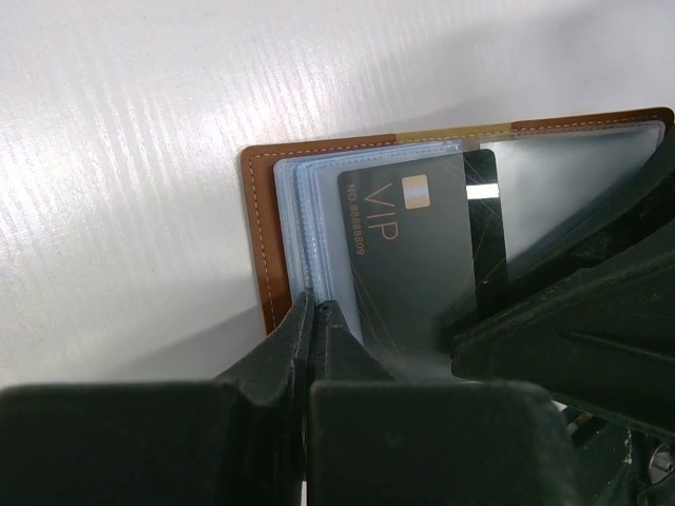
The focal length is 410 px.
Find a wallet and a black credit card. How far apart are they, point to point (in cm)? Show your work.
Wallet: pixel (483, 141), depth: about 14.6 cm
Black credit card: pixel (423, 218), depth: about 14.6 cm
Offset across the image: about 3.5 cm
Depth offset = 14.6 - 14.6 = 0.0 cm
Total distance = sqrt(offset across the image^2 + depth offset^2) = sqrt(3.5^2 + 0.0^2) = 3.5 cm
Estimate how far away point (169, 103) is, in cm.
13.2
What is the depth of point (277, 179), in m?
0.142
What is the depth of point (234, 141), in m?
0.142
